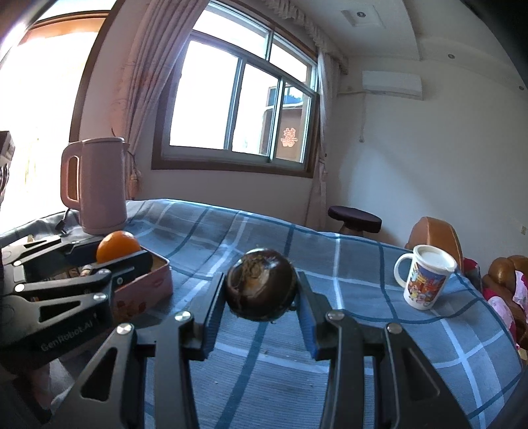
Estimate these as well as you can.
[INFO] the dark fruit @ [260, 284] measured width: 40mm
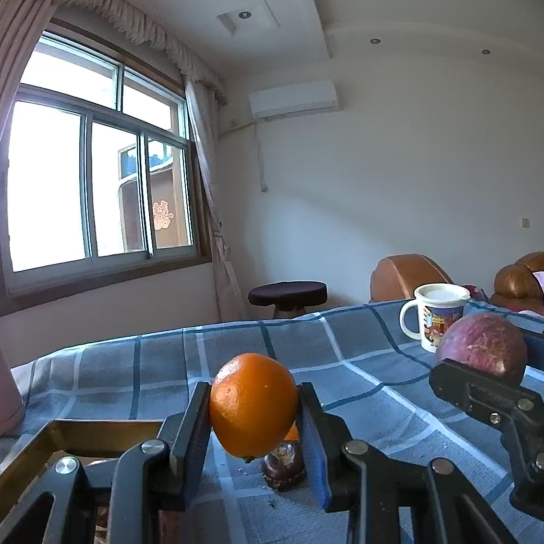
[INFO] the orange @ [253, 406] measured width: 33mm
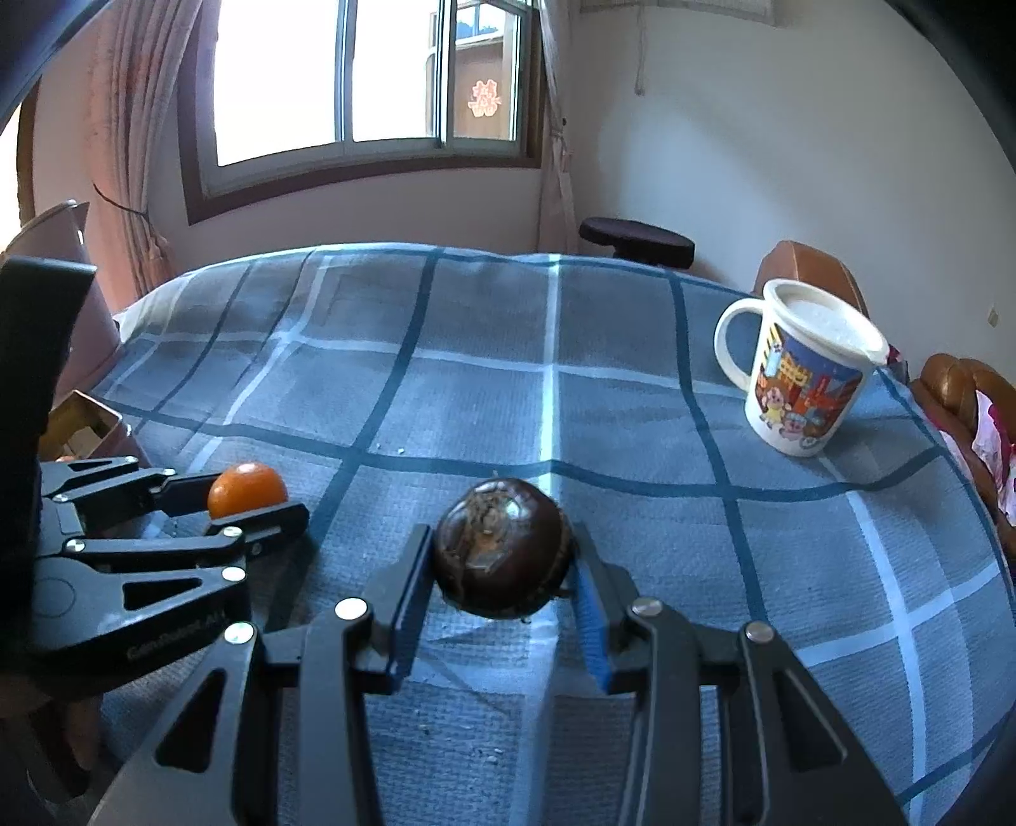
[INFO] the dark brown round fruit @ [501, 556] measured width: 40mm
